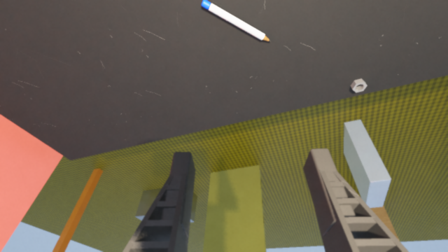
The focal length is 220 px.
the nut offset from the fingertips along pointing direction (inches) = 7.4
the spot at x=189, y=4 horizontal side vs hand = left
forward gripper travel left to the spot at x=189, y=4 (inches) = 7.8
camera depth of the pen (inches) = 9.9
